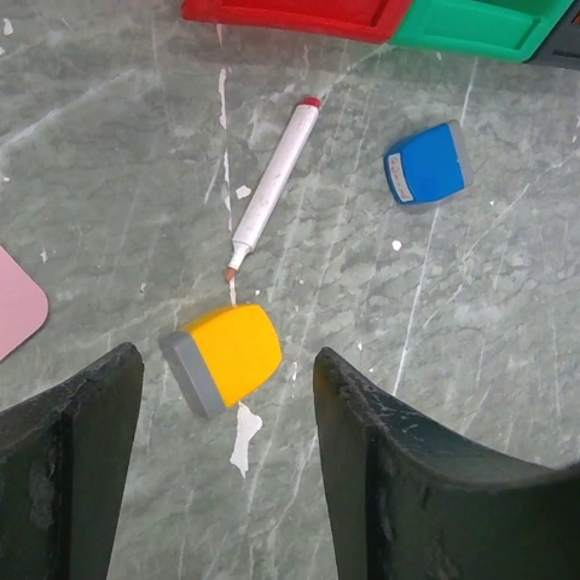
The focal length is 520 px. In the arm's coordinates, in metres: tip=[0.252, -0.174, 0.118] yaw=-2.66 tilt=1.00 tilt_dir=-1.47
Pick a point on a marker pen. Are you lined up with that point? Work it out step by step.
Marker pen: pixel (303, 117)
Where the gripper would land if lowered straight down: (117, 331)
Offset right in the image ≈ 0.095 m
Offset up in the image ≈ 0.114 m
Image right, in the arm's axes = (cos(yaw), sin(yaw)) = (cos(-2.66), sin(-2.66)) = (-0.886, -0.463)
Image up, in the arm's axes = (-sin(yaw), cos(yaw)) = (0.463, -0.886)
Move = offset right * image right + offset up * image up = 0.095 * (-0.886, -0.463) + 0.114 * (0.463, -0.886) = (-0.031, -0.145) m
Goal = tip + move = (0.252, -0.174) + (-0.031, -0.145) = (0.221, -0.319) m
Distance to move = sqrt((-0.031)^2 + (-0.145)^2) = 0.148 m
Lined up (within 0.02 m)? 0.148 >= 0.02, so no
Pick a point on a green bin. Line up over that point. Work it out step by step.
Green bin: pixel (499, 29)
Where the gripper would land if lowered straight down: (117, 331)
Offset right in the image ≈ 0.213 m
Offset up in the image ≈ 0.180 m
Image right, in the arm's axes = (cos(yaw), sin(yaw)) = (cos(-2.66), sin(-2.66)) = (-0.886, -0.463)
Image up, in the arm's axes = (-sin(yaw), cos(yaw)) = (0.463, -0.886)
Move = offset right * image right + offset up * image up = 0.213 * (-0.886, -0.463) + 0.180 * (0.463, -0.886) = (-0.105, -0.258) m
Goal = tip + move = (0.252, -0.174) + (-0.105, -0.258) = (0.147, -0.432) m
Distance to move = sqrt((-0.105)^2 + (-0.258)^2) = 0.279 m
Lined up already (within 0.02 m)? 0.279 >= 0.02, so no
